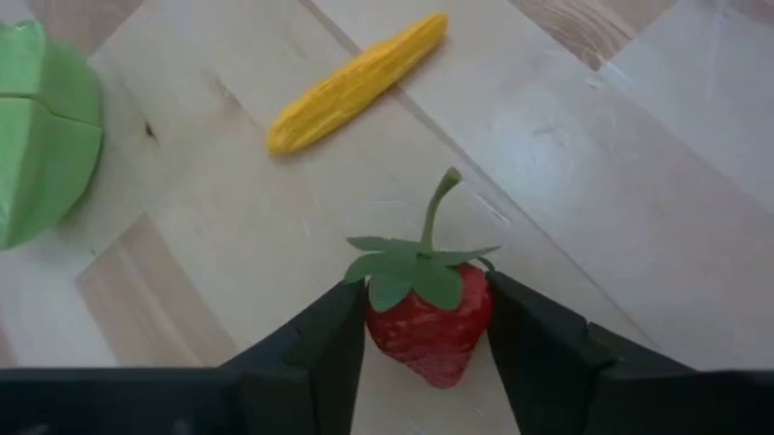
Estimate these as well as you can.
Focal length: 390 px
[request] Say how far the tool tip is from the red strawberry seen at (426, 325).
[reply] 2.1 centimeters.
